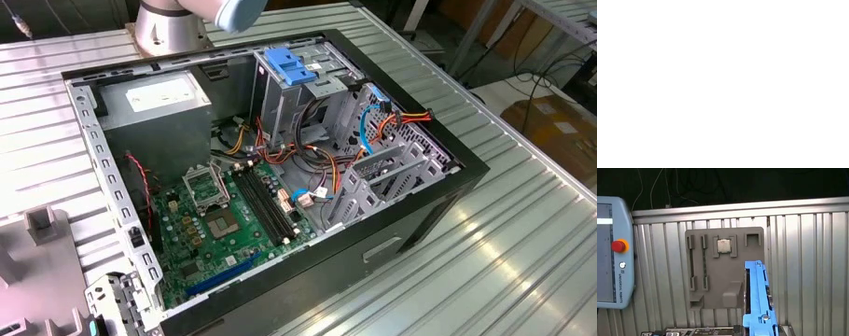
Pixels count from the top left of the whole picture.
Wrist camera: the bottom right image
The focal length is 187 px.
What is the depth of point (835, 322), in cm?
51.0
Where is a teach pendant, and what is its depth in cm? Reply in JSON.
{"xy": [611, 269], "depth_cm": 48.9}
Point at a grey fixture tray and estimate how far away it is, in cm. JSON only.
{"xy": [722, 269], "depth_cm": 50.1}
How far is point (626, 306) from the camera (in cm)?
50.6
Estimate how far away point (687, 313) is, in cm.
53.2
